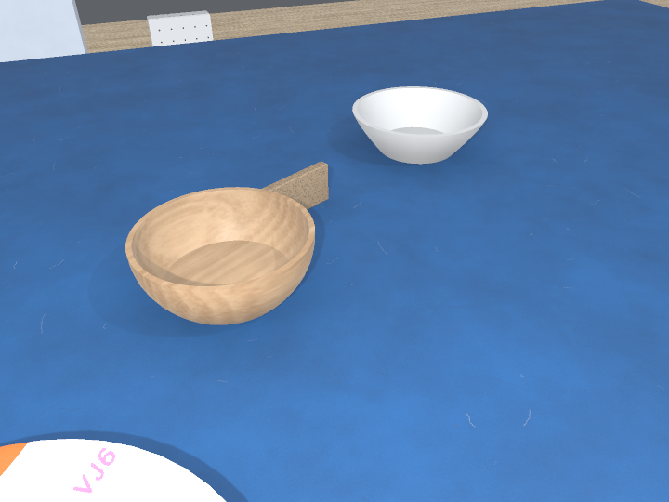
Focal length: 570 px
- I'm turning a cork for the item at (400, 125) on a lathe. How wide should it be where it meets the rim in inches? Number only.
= 4.3
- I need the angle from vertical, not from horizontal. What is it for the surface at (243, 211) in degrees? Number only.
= 16
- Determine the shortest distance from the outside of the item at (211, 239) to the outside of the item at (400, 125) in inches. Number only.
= 5.2
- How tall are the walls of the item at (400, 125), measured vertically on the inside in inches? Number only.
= 1.2
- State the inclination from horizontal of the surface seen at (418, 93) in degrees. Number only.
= 61
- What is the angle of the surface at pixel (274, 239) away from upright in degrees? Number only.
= 33
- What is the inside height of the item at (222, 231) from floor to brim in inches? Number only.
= 1.3
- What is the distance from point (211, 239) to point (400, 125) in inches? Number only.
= 9.7
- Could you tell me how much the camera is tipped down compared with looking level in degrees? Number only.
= 35
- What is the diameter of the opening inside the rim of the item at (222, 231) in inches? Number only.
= 4.1
